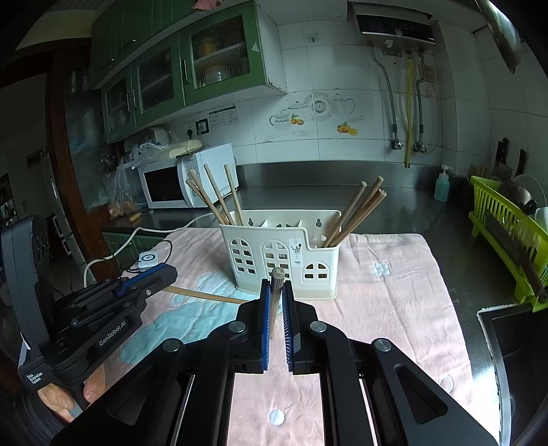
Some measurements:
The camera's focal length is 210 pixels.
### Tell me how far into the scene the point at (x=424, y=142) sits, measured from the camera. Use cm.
I'd say 76.1cm.

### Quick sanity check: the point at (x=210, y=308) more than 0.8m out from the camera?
no

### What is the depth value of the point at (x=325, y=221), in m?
Estimated at 0.345m.

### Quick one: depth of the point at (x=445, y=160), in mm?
I'd estimate 725mm.

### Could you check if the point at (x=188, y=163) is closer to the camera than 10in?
no

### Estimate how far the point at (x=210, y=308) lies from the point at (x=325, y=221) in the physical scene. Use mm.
Around 263mm.

